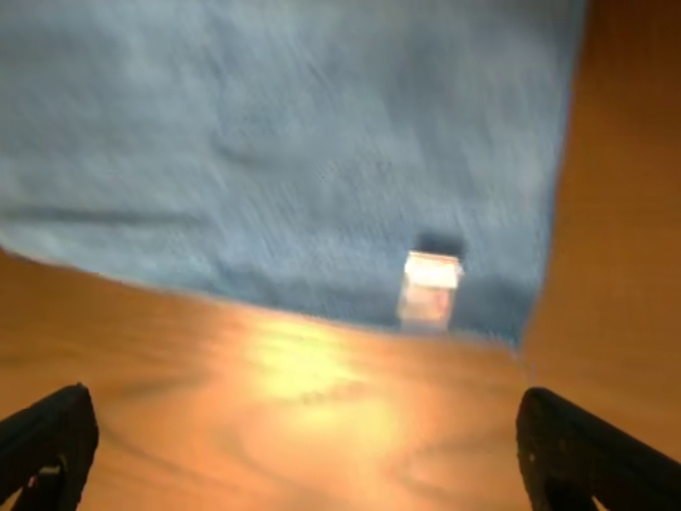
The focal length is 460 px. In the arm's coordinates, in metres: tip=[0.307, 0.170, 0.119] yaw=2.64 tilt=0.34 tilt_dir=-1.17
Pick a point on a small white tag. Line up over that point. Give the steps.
Small white tag: at (434, 271)
Spot straight below the gripper: (374, 269)
Error right in the image: about 0.027 m
Error up in the image: about 0.001 m
Image right, in the arm's axes = (cos(yaw), sin(yaw)) = (cos(2.64), sin(2.64)) = (-0.877, 0.481)
Image up, in the arm's axes = (-sin(yaw), cos(yaw)) = (-0.481, -0.877)
Move = error right * image right + error up * image up = 0.027 * (-0.877, 0.481) + 0.001 * (-0.481, -0.877) = (-0.024, 0.012) m
New position = tip + move = (0.307, 0.170) + (-0.024, 0.012) = (0.283, 0.182) m
Length of the move = sqrt((-0.024)^2 + 0.012^2) = 0.027 m
Lined up to begin with (within 0.02 m)? 0.027 >= 0.02, so no
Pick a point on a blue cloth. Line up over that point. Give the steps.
Blue cloth: at (236, 144)
Spot straight below the gripper: (374, 269)
Error right in the image: about -0.068 m
Error up in the image: about 0.057 m
Image right, in the arm's axes = (cos(yaw), sin(yaw)) = (cos(2.64), sin(2.64)) = (-0.877, 0.481)
Image up, in the arm's axes = (-sin(yaw), cos(yaw)) = (-0.481, -0.877)
Move = error right * image right + error up * image up = -0.068 * (-0.877, 0.481) + 0.057 * (-0.481, -0.877) = (0.032, -0.083) m
New position = tip + move = (0.307, 0.170) + (0.032, -0.083) = (0.339, 0.087) m
Length of the move = sqrt(0.032^2 + (-0.083)^2) = 0.089 m
Lined up to begin with (within 0.02 m)? 0.089 >= 0.02, so no
